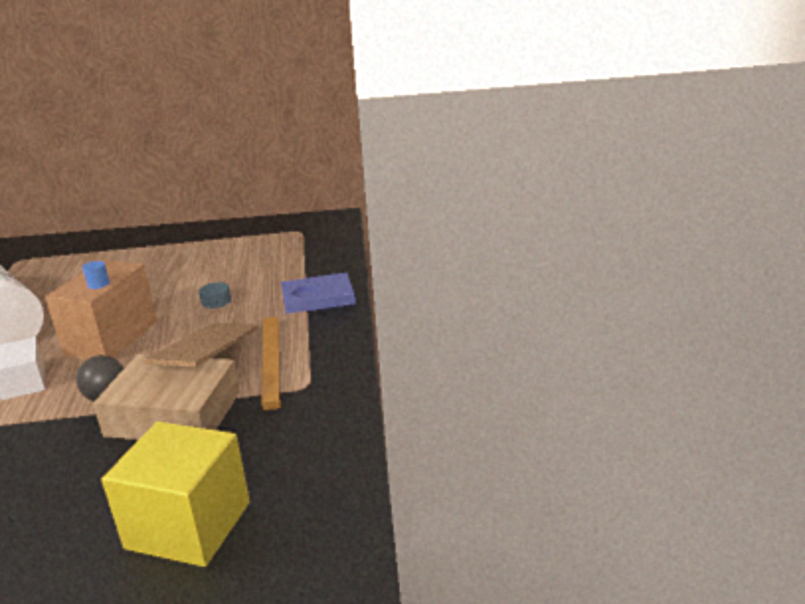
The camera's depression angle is 28 degrees.
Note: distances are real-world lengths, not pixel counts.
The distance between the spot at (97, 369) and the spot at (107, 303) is 0.09m.
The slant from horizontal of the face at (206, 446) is 1 degree.
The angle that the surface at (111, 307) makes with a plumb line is 0 degrees.
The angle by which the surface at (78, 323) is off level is 90 degrees.
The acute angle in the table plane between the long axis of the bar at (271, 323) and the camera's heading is 7 degrees.
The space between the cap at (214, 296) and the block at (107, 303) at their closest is 0.05m.
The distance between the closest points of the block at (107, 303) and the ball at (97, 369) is 0.04m.
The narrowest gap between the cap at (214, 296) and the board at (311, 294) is 0.05m.
